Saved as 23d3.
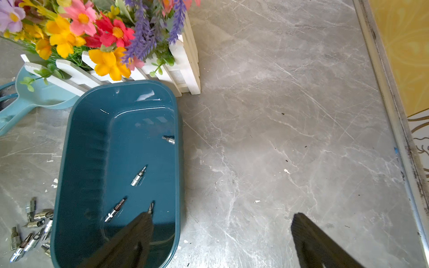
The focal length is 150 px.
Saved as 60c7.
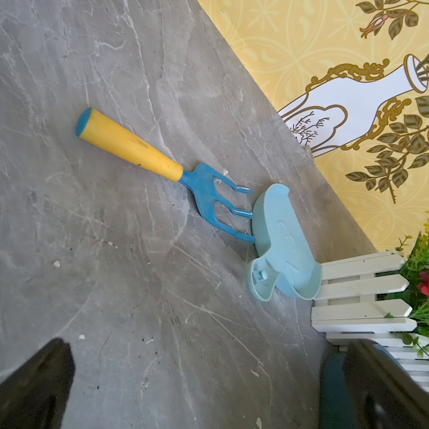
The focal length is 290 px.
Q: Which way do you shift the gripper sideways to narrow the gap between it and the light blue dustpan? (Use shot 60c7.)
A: Right.
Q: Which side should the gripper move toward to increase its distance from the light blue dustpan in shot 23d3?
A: Right.
